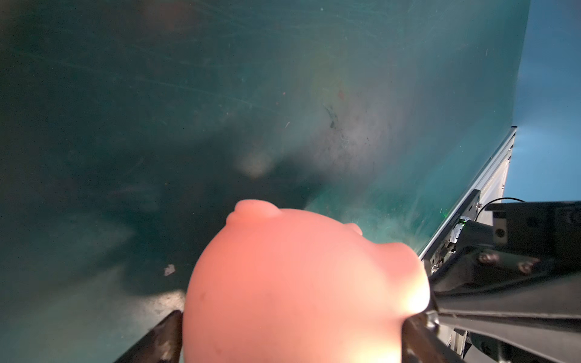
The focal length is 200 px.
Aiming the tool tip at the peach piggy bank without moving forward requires 0 centimetres to the right and 2 centimetres up.
